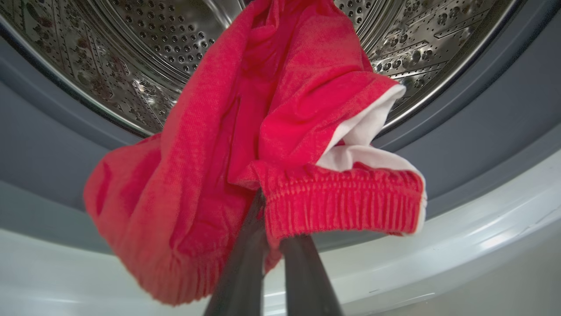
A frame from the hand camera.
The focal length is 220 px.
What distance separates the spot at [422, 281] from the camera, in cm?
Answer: The depth is 16.5 centimetres.
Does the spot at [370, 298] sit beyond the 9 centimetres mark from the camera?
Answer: yes
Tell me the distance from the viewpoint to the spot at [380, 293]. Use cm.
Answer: Its depth is about 16.7 centimetres.
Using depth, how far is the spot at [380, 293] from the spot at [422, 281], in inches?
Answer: Around 1.4 inches, point to point.
